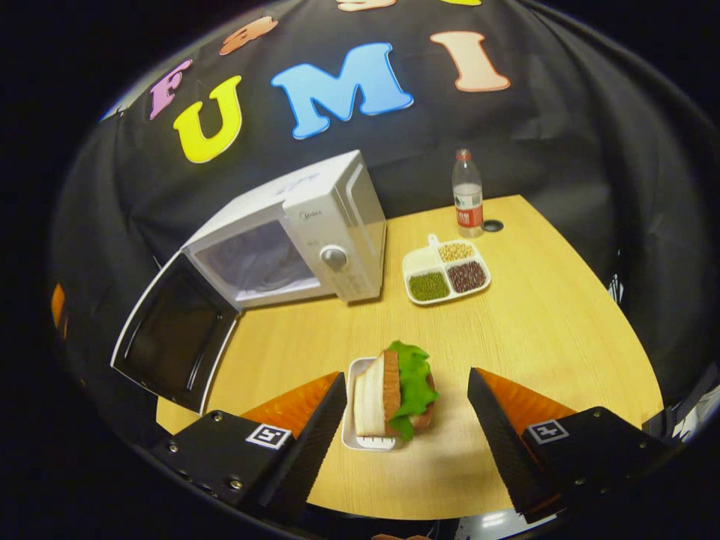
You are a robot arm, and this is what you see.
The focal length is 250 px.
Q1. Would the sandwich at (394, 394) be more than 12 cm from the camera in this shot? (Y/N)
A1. Y

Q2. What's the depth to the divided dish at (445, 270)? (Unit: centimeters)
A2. 42.2

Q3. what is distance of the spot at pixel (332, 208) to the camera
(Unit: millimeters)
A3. 320

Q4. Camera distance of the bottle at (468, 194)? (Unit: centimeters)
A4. 40.9

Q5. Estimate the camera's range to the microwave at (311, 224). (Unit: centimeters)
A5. 34.0

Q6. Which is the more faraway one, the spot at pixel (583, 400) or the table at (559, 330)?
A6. table at (559, 330)

